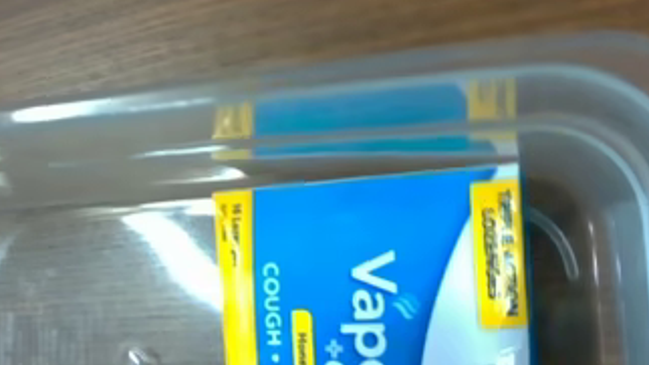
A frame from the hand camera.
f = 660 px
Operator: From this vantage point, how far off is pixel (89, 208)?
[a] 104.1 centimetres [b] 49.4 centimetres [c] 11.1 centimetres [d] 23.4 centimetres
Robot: [d]
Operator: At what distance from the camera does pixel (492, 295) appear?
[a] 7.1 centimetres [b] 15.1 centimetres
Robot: [b]
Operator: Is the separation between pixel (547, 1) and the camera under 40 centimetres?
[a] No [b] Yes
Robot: [b]
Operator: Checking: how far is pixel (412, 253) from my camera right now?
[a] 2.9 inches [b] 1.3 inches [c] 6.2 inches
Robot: [c]
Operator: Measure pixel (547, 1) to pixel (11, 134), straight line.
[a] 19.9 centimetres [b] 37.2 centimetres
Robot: [a]
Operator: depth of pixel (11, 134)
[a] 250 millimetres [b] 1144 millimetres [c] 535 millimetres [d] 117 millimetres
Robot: [a]
